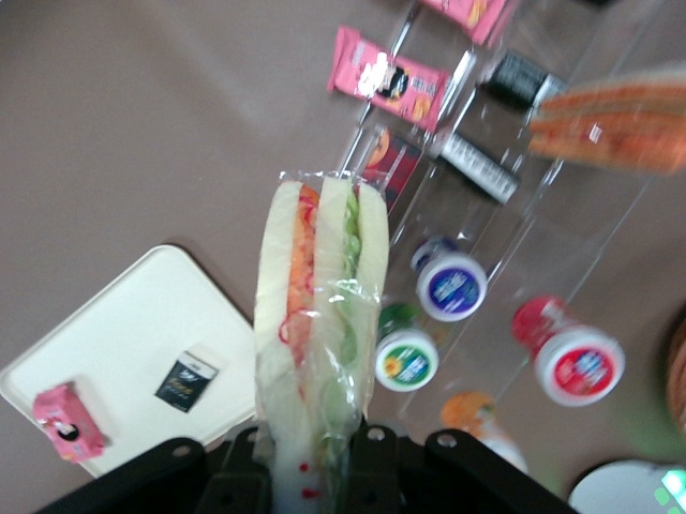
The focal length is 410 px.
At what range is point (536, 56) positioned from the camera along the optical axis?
0.437 m

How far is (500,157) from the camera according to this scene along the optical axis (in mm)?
467

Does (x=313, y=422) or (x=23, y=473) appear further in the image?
(x=23, y=473)

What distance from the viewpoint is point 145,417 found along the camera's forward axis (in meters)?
0.608

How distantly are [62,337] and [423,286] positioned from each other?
0.523 metres

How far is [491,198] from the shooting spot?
0.352 metres

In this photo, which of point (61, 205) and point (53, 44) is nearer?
point (53, 44)

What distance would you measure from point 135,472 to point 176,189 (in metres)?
0.458

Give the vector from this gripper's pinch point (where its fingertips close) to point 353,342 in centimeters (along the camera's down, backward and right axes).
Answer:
(-2.6, 2.2, 1.1)

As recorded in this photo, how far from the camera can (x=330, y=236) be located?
15.4cm

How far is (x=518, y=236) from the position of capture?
1.624 feet

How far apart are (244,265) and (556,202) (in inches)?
15.23

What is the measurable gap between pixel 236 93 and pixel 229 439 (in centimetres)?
43.8

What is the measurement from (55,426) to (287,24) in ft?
2.007

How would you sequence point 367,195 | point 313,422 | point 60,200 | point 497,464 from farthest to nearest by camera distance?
point 60,200, point 367,195, point 313,422, point 497,464

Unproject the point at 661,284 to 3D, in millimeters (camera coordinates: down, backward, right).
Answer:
(33, -510, 392)

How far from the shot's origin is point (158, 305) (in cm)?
54.9

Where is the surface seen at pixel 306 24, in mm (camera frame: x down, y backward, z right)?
(-251, -441, -45)

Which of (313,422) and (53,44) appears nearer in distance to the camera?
(313,422)

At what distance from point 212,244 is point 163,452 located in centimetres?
44.3

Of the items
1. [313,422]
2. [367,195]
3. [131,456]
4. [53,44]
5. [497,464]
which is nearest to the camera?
[497,464]

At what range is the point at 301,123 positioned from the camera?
47.2cm

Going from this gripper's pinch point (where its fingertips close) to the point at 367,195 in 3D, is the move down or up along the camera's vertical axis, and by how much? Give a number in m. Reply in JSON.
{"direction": "up", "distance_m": 0.079}

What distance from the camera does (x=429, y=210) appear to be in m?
0.475

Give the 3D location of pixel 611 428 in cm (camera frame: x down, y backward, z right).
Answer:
(24.2, -57.7, 37.2)

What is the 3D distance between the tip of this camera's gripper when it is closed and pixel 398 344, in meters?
0.213

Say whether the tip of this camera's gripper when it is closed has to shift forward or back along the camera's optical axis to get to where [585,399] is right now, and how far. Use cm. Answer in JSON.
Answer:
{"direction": "forward", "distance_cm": 14.8}
